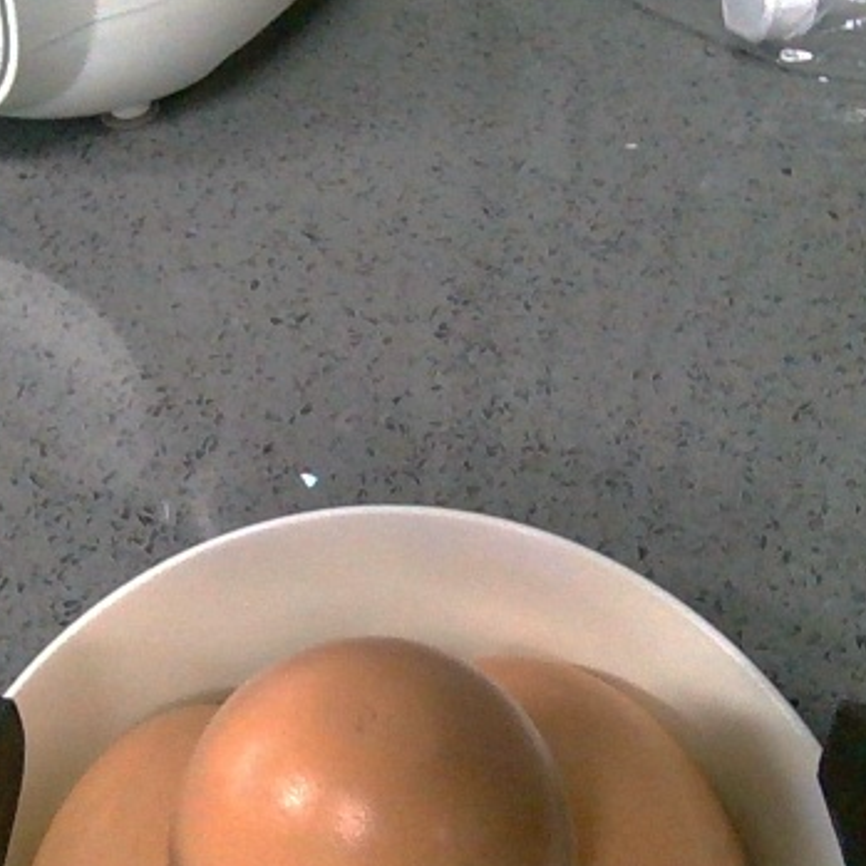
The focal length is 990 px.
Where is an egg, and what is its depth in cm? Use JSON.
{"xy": [370, 830], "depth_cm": 8.8}
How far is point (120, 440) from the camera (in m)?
0.230
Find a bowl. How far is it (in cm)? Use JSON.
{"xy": [470, 584], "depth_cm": 14.8}
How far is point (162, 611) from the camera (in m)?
0.147
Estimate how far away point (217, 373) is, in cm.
24.0
